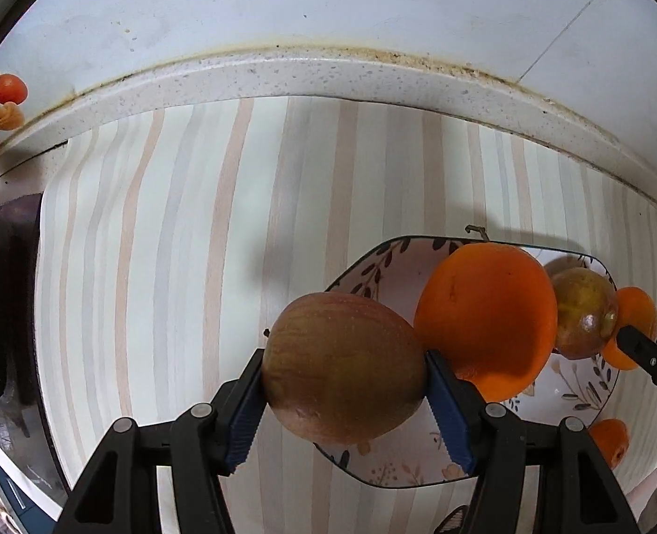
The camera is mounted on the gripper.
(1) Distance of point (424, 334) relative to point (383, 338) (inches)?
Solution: 1.4 in
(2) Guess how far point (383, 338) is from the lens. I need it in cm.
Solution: 9.4 cm
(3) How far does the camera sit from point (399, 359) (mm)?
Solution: 93 mm
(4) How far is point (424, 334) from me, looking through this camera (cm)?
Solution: 12.1 cm
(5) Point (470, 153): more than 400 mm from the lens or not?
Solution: Nope
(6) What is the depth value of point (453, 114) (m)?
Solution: 0.192 m
